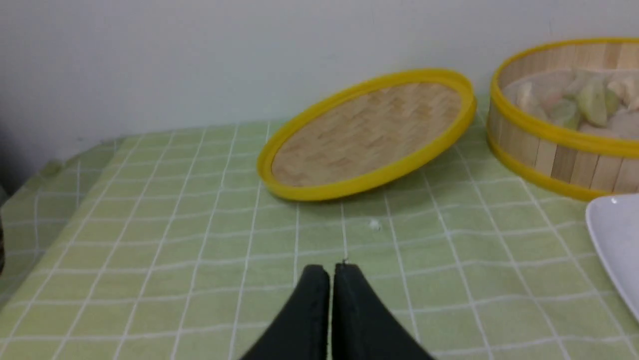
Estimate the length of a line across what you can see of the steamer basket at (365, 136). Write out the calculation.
True span ≈ 24.8 cm
Edge pixels: (263, 180), (471, 91)
Apparent span = √((471 − 263)² + (180 − 91)²) = 226 px
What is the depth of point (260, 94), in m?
0.651
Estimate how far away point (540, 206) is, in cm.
44.2
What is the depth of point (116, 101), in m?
0.658
